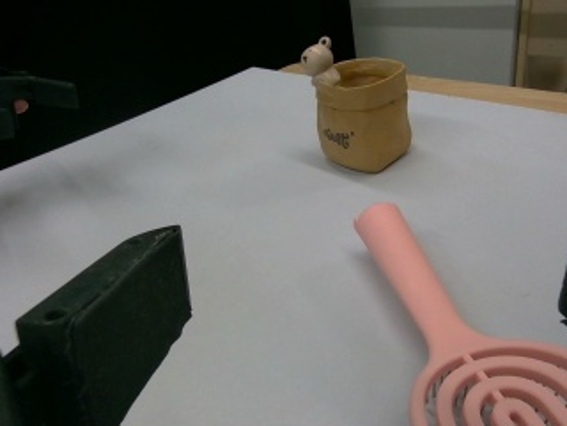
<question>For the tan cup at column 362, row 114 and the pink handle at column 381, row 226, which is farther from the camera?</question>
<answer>the tan cup</answer>
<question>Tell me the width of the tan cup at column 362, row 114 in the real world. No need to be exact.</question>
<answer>74 mm</answer>
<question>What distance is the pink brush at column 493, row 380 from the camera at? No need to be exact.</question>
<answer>142 mm</answer>
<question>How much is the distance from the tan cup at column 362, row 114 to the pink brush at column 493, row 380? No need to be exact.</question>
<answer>213 mm</answer>
